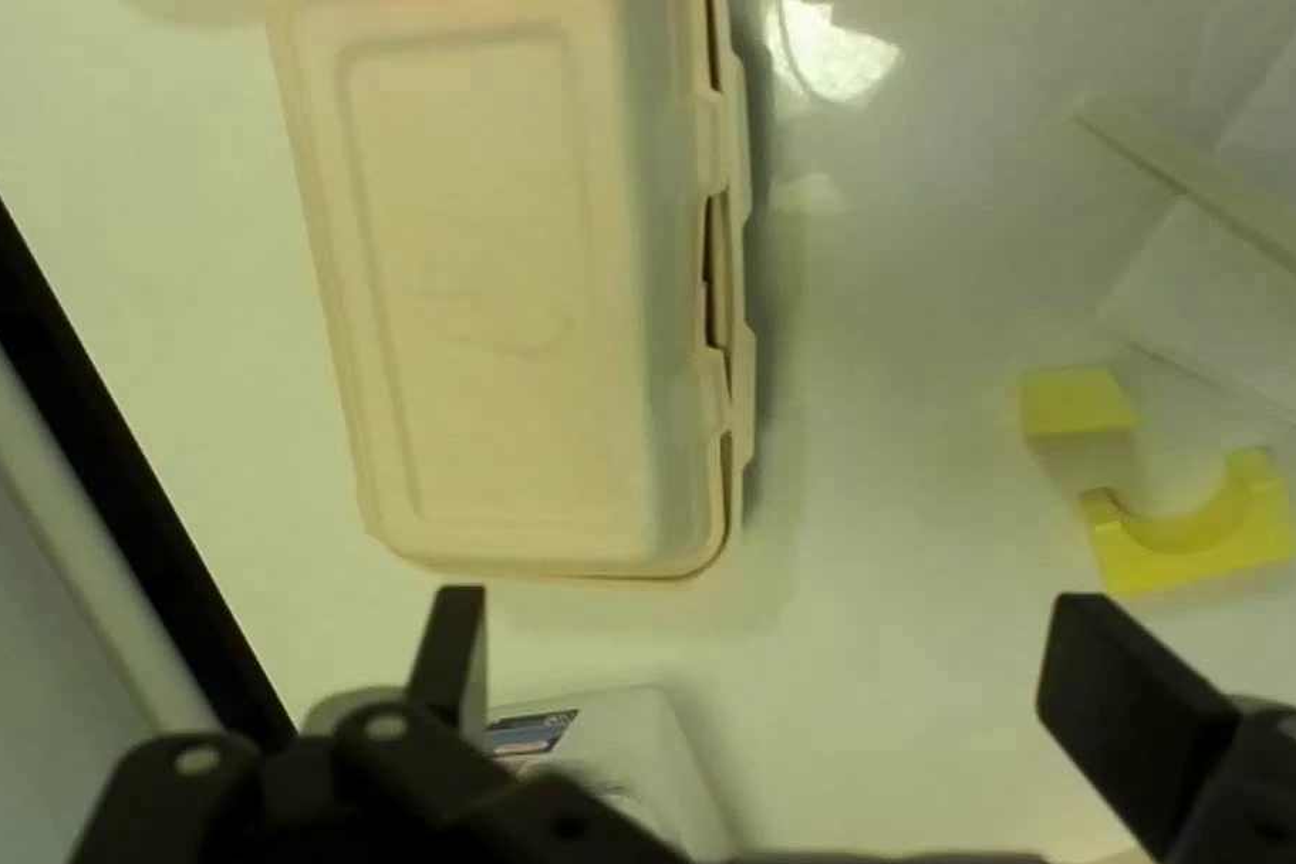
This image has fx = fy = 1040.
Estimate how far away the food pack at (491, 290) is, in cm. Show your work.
Real size ≈ 14.5 cm
Endpoints: (320, 290), (746, 290)
Size in pixels = 746 - 320 = 426 px
Depth = focal length · real size / size in pixels = 1040 · 14.5 / 426 = 35.4 cm
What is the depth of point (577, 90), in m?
0.30
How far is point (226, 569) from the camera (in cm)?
51.1
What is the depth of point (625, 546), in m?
0.37
